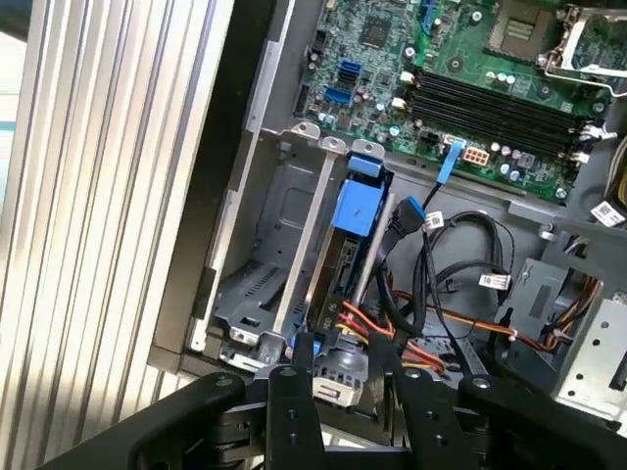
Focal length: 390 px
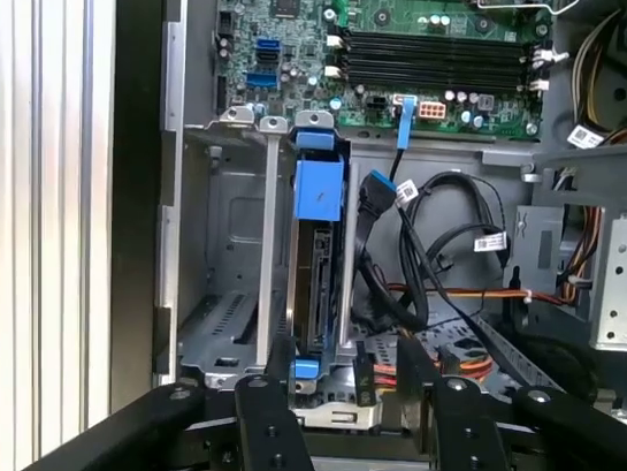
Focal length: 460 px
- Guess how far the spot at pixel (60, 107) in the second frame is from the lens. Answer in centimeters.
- About 35.6 cm.
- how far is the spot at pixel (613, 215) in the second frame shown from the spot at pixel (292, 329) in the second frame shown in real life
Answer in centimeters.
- About 18.8 cm.
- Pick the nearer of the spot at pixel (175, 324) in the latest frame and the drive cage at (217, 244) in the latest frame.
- The spot at pixel (175, 324) in the latest frame.
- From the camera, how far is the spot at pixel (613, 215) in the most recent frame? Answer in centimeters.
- About 25.0 cm.
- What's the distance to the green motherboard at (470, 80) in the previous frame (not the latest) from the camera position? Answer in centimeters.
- About 32.1 cm.
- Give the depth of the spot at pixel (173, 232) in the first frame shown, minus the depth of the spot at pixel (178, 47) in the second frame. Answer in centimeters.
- 20.9 cm.
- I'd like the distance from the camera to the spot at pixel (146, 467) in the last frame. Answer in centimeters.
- About 9.2 cm.
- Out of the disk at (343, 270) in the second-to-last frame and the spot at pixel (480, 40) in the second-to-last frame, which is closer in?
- The disk at (343, 270) in the second-to-last frame.
